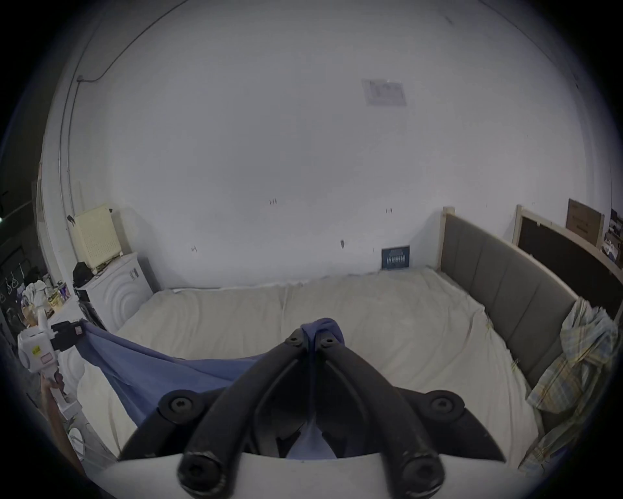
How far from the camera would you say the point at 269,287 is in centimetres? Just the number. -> 100.3
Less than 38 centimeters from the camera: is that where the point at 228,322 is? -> no
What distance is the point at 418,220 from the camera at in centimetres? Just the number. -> 91.7
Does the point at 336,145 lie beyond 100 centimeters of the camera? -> no
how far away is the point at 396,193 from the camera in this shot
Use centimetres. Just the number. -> 87.8
